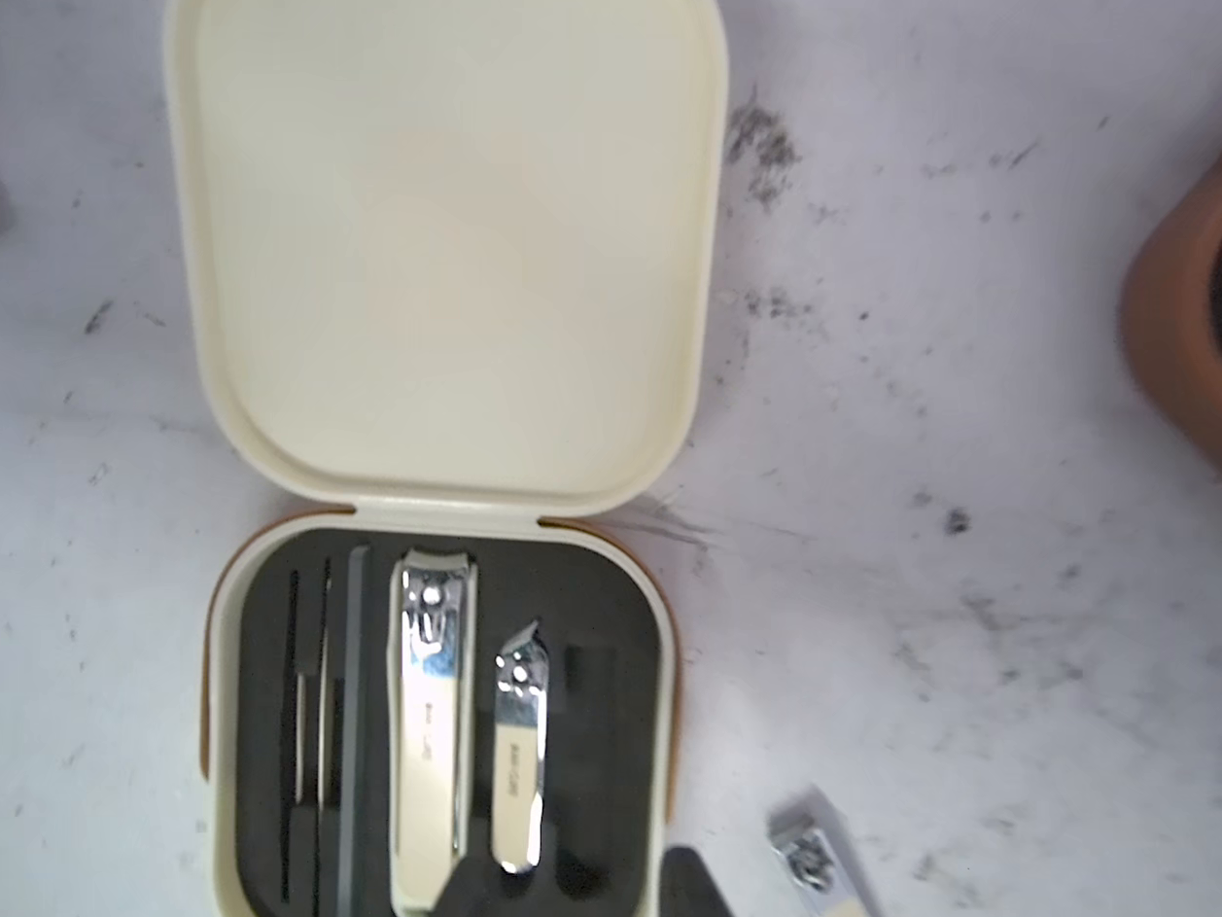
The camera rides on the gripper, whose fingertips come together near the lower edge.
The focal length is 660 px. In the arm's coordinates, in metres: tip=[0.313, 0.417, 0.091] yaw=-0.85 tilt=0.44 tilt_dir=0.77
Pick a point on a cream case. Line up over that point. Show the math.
Cream case: pixel (451, 118)
Spot straight below the gripper: (582, 741)
Error right in the image ~ -0.027 m
Error up in the image ~ 0.125 m
Image right, in the arm's axes = (cos(yaw), sin(yaw)) = (cos(-0.85), sin(-0.85)) = (0.660, -0.751)
Image up, in the arm's axes = (-sin(yaw), cos(yaw)) = (0.751, 0.660)
Move = error right * image right + error up * image up = -0.027 * (0.660, -0.751) + 0.125 * (0.751, 0.660) = (0.076, 0.103) m
Goal = tip + move = (0.313, 0.417) + (0.076, 0.103) = (0.389, 0.520) m
Length of the move = sqrt(0.076**2 + 0.103**2) = 0.128 m
Lined up already (within 0.02 m)? 0.128 >= 0.02, so no
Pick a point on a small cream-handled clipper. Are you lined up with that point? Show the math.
Small cream-handled clipper: pixel (522, 664)
Spot straight below the gripper: (582, 741)
Error right in the image ~ -0.015 m
Error up in the image ~ 0.017 m
Image right, in the arm's axes = (cos(yaw), sin(yaw)) = (cos(-0.85), sin(-0.85)) = (0.660, -0.751)
Image up, in the arm's axes = (-sin(yaw), cos(yaw)) = (0.751, 0.660)
Move = error right * image right + error up * image up = -0.015 * (0.660, -0.751) + 0.017 * (0.751, 0.660) = (0.003, 0.022) m
Goal = tip + move = (0.313, 0.417) + (0.003, 0.022) = (0.316, 0.439) m
Length of the move = sqrt(0.003**2 + 0.022**2) = 0.022 m
Lined up (within 0.02 m)? 0.022 >= 0.02, so no
